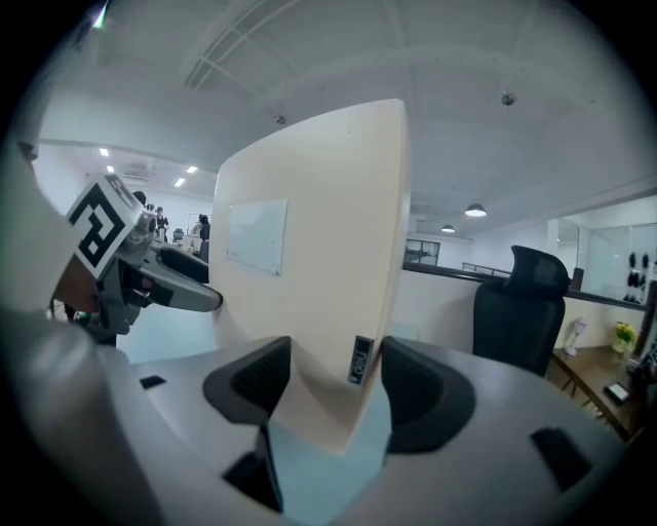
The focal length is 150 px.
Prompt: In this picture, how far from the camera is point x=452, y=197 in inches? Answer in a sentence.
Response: I'd estimate 172.7 in.

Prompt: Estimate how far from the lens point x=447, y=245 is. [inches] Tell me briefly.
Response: 216.9 in.

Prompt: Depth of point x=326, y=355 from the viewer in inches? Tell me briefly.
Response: Estimated at 3.8 in.

